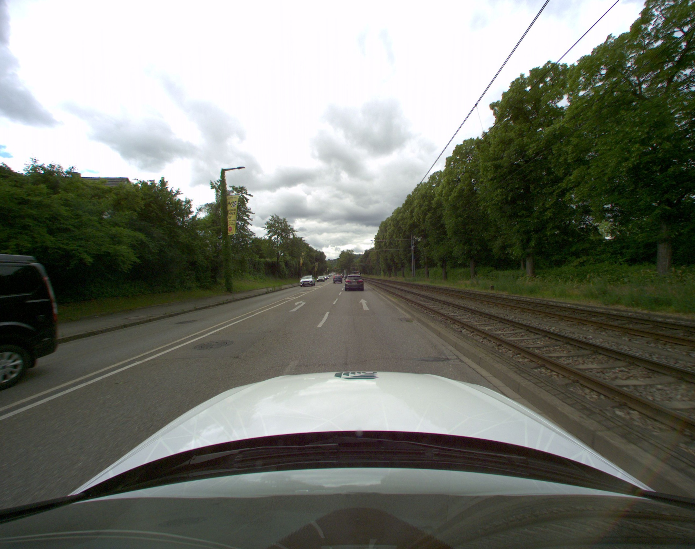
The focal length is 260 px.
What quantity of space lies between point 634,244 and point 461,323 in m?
13.5

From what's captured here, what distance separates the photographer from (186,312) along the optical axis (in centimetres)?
1259

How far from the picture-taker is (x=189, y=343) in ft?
20.3

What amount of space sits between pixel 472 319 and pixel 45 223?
16.3 m

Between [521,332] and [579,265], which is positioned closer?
[521,332]

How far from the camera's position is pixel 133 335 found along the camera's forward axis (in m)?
7.74

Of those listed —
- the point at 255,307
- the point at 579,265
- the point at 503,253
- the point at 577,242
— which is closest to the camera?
the point at 255,307

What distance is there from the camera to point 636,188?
11358 millimetres

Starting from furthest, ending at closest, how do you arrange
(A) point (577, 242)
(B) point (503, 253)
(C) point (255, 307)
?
(B) point (503, 253) > (A) point (577, 242) > (C) point (255, 307)

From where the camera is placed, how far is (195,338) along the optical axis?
21.9 ft

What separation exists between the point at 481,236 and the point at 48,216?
94.5 feet

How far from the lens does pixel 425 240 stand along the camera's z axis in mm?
42673

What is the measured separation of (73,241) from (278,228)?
38469mm

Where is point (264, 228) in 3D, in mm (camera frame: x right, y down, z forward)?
(-16074, -8041, 47487)

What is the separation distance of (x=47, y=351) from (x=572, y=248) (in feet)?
75.1

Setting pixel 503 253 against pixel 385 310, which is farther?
pixel 503 253

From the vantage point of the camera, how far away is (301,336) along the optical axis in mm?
6600

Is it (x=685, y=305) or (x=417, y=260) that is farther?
(x=417, y=260)

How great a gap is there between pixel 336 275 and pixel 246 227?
2102cm

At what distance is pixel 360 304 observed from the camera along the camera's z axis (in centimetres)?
1292

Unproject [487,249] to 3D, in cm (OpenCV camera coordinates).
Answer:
(1396, -234, 2697)

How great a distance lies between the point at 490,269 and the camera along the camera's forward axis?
25.3 metres

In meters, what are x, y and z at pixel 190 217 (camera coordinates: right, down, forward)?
(-11.41, -3.87, 18.30)
